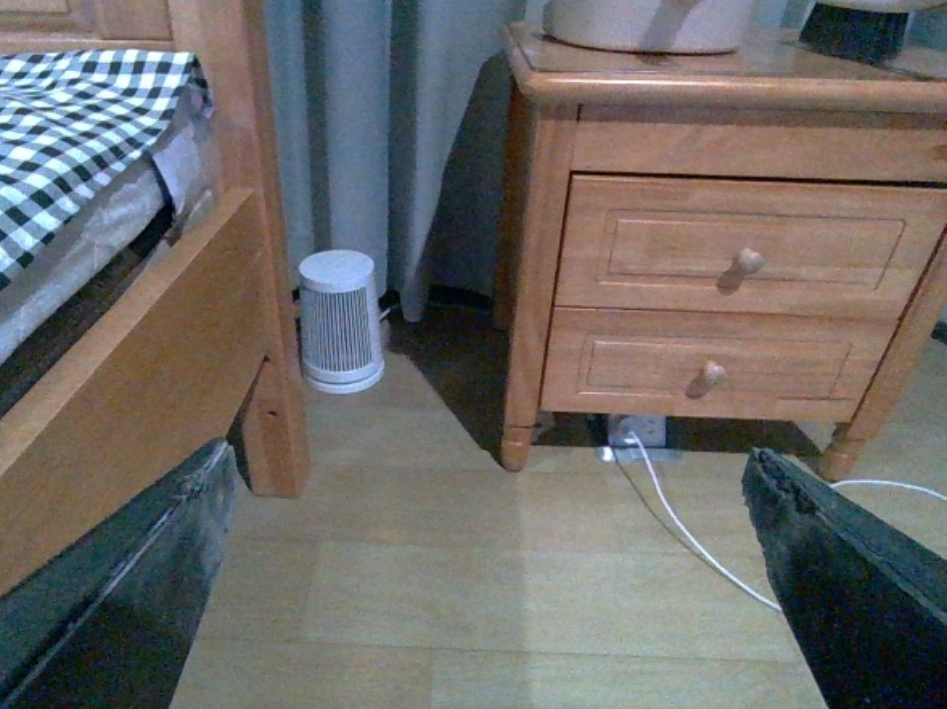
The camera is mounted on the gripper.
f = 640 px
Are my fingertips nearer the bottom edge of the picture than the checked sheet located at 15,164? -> Yes.
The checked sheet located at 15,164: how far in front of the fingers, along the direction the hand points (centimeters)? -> 25.0 centimeters.
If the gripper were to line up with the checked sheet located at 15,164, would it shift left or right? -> Left.
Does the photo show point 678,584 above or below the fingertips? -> Below.
